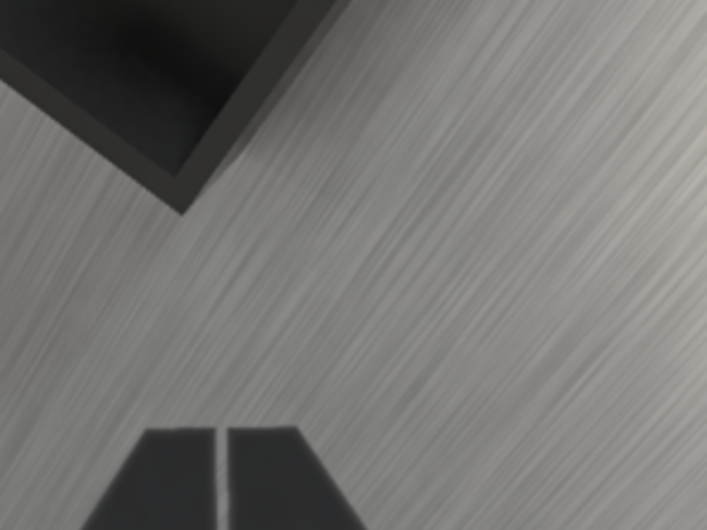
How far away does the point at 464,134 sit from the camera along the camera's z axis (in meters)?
0.328

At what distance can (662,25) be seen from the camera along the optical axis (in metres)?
0.310

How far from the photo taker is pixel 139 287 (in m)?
0.362

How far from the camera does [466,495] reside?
0.367m

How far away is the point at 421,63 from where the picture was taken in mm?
323

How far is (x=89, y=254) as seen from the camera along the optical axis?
36.1 cm

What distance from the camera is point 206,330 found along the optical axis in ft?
1.190
